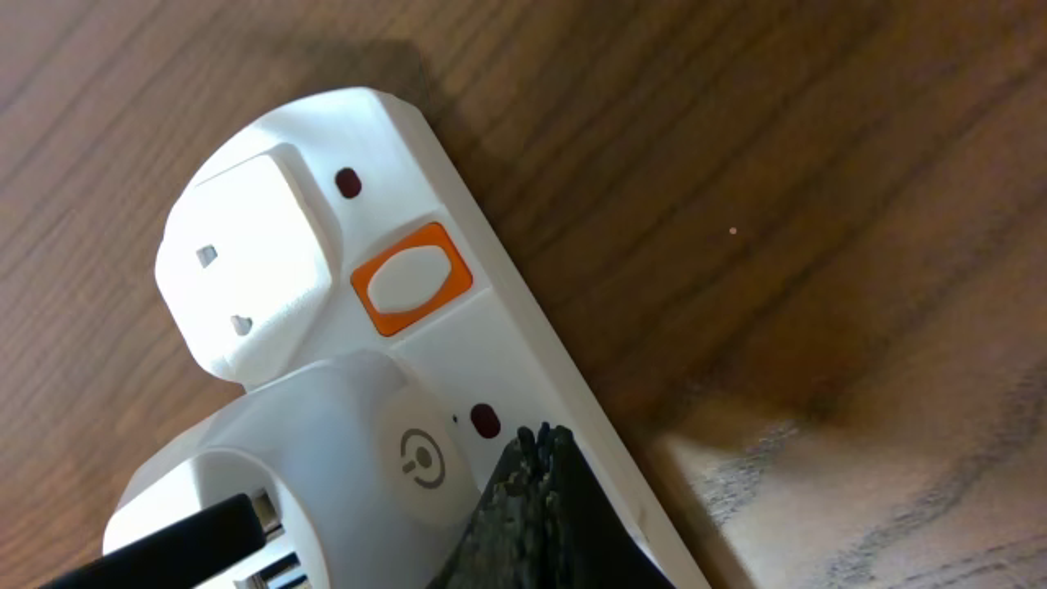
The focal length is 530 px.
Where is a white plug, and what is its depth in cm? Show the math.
Position in the image: (241, 260)
Edge pixels: (201, 183), (289, 359)
Size in the image = √((289 - 201)² + (359 - 183)²) = 197 px
Physical size ≈ 4.4 cm
Depth = focal length × physical size / size in the image = 530 × 4.4 / 197 = 11.8 cm
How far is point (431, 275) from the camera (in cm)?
10.5
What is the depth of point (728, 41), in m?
0.10
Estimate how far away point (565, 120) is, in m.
0.12
